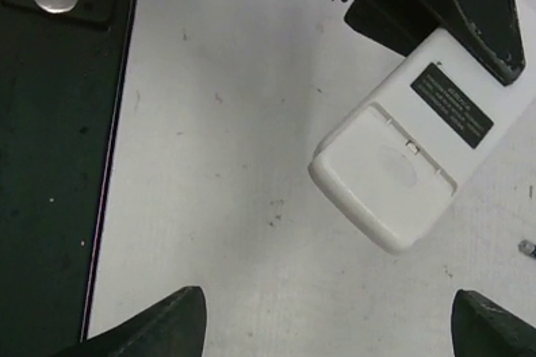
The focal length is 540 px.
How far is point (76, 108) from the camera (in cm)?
36.3
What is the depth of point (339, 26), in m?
0.43
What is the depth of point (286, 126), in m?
0.41
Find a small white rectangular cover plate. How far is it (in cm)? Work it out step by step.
Position in the image: (391, 167)
Opposite edges: (395, 70), (484, 159)
Apparent size = sqrt((484 - 395)^2 + (159 - 70)^2) = 126 px
Physical size ≈ 5.1 cm
Depth = focal length * physical size / apparent size = 540 * 5.1 / 126 = 21.9 cm
